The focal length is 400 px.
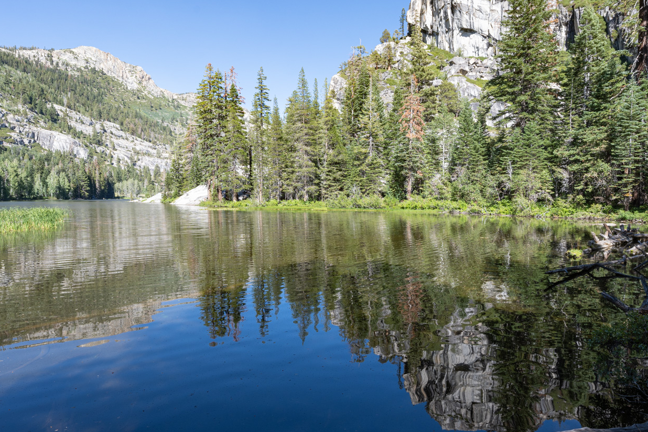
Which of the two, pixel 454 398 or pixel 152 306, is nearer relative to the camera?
pixel 454 398

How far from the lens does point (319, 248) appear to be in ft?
75.3

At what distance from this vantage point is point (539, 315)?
10306mm

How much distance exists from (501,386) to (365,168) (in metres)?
58.9

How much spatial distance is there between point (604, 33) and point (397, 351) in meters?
43.8

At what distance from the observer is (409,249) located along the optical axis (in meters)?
21.8

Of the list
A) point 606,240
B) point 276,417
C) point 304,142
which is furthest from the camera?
point 304,142

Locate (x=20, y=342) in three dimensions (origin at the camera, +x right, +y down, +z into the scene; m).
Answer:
(-7.10, 2.97, 9.90)

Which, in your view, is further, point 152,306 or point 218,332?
point 152,306

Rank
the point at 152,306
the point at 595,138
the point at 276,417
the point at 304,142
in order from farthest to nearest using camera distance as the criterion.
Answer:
1. the point at 304,142
2. the point at 595,138
3. the point at 152,306
4. the point at 276,417

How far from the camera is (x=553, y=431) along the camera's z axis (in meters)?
5.52

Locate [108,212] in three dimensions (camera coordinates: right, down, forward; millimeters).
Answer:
(-31893, -490, 62126)

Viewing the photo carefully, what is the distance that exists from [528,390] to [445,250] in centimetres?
1455

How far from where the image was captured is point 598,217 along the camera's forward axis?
3134cm

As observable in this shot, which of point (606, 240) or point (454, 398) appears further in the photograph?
point (606, 240)

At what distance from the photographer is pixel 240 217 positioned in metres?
47.9

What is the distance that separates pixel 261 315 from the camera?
37.8 feet

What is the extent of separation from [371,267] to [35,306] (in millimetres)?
11679

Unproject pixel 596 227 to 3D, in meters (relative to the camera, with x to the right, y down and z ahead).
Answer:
(19.82, 0.81, 27.57)

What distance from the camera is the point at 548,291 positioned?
12.5 metres

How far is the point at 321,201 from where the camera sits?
69.2 m

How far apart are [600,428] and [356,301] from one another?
7.66m

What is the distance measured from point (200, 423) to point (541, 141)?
40060 mm
